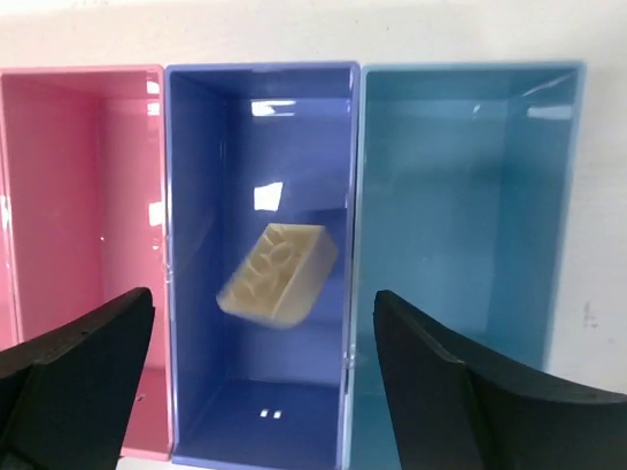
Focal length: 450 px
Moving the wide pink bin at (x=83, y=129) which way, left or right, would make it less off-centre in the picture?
Right
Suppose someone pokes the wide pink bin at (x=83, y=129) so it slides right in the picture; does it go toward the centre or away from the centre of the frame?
Toward the centre
